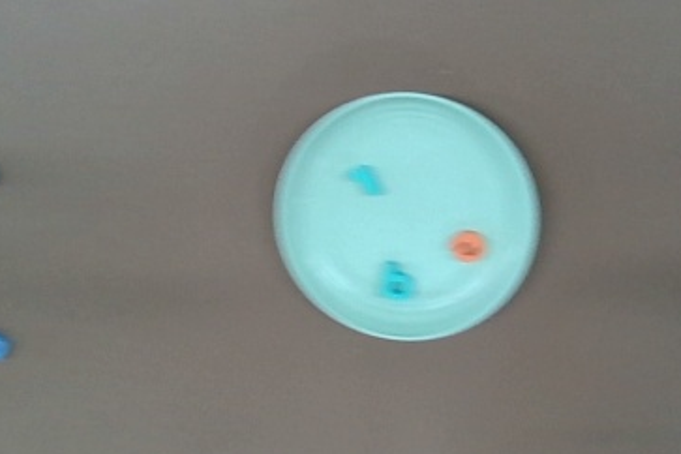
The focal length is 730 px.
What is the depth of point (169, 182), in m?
0.607
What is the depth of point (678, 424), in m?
0.606
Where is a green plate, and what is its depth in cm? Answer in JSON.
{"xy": [406, 136], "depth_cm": 55.4}
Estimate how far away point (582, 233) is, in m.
0.561
